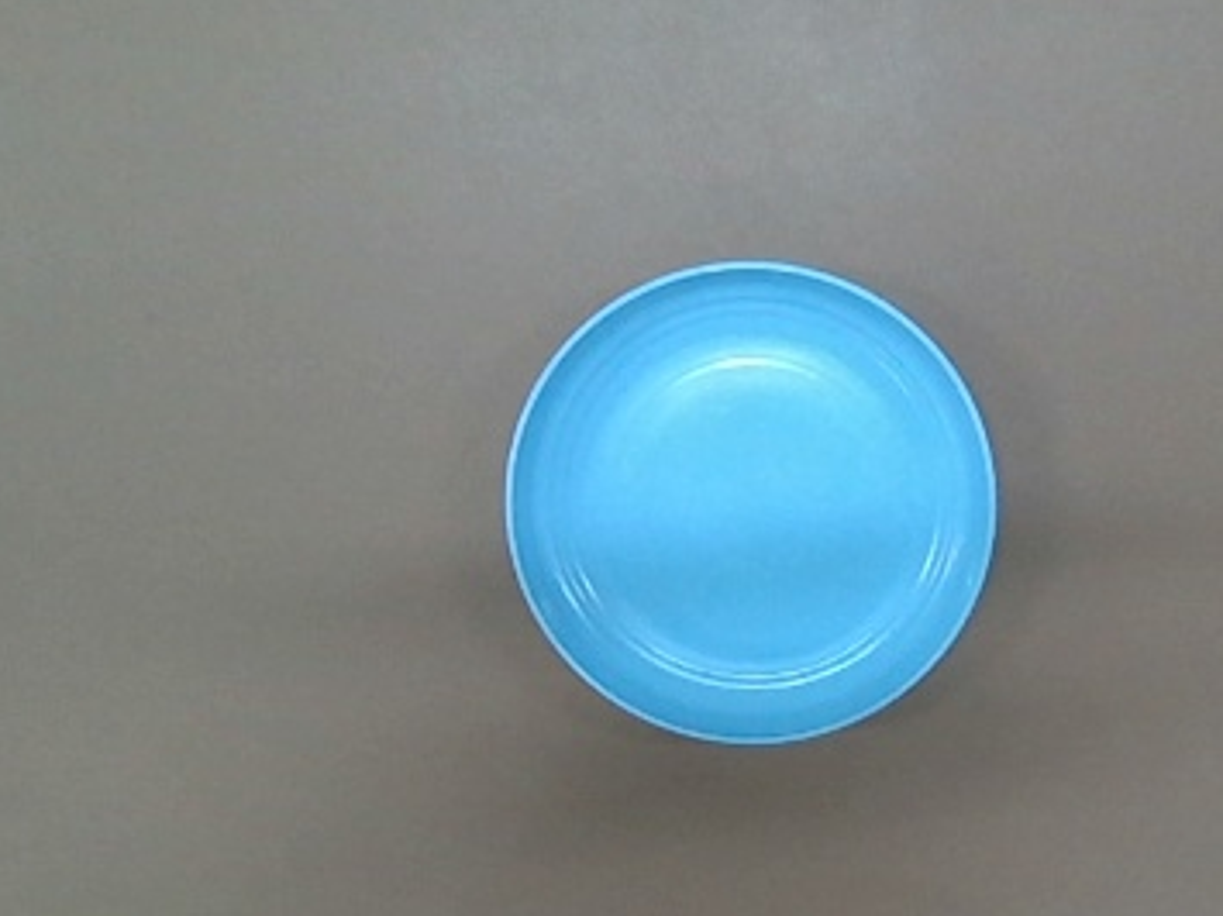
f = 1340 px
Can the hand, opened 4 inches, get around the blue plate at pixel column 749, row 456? No
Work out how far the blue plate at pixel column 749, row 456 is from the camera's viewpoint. The camera is 551 millimeters from the blue plate at pixel column 749, row 456.
